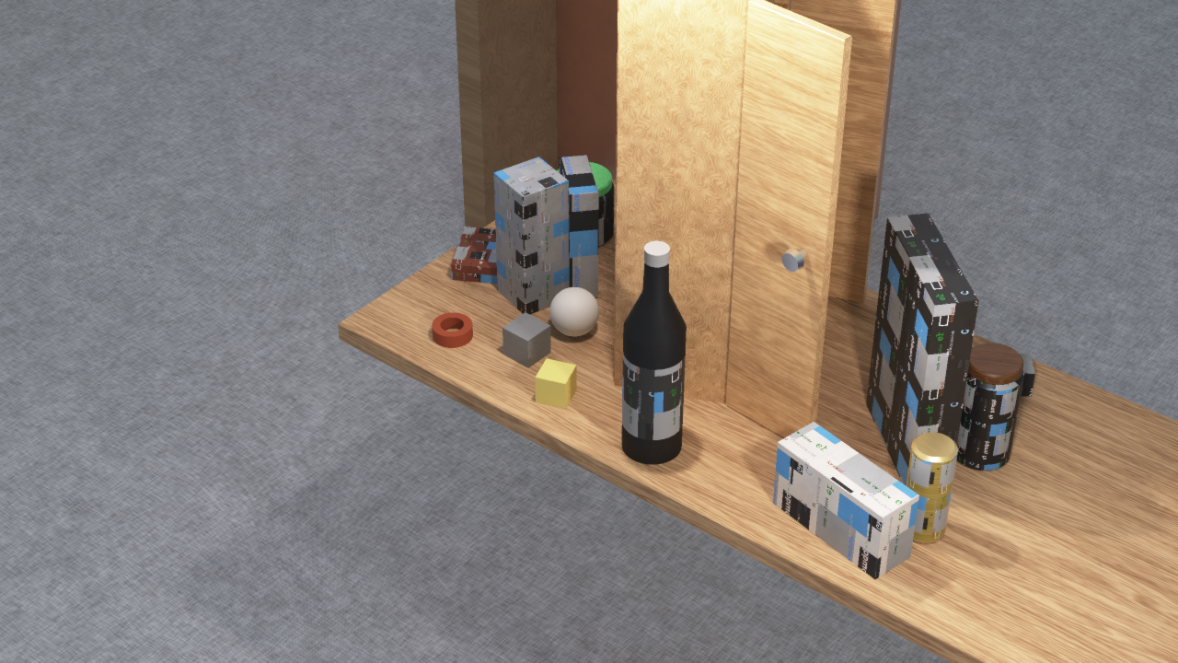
> What's the distance from my viewpoint to the block at pixel (556, 383)? Give it in meters.
Looks like 2.48 metres.
> What's the distance from my viewpoint to the jar at pixel (990, 406)? Give it in meters.
Looks like 2.34 metres.
> What's the distance from my viewpoint to the box at pixel (531, 234)? Give it in meters.
Looks like 2.59 metres.
> What's the distance from my viewpoint to the point at (132, 583)? Give it in meters.
Looks like 3.29 metres.
> What's the distance from my viewpoint to the point at (994, 408)? Give it in meters.
Looks like 2.34 metres.
> What's the distance from my viewpoint to the point at (758, 571)? Give it in meters.
Looks like 3.32 metres.
> please estimate depth for the point at (860, 487)
Give it in meters.
Approximately 2.23 metres.
> How far away from the viewer does the point at (153, 599) sit? Give it in meters.
I'd say 3.26 metres.
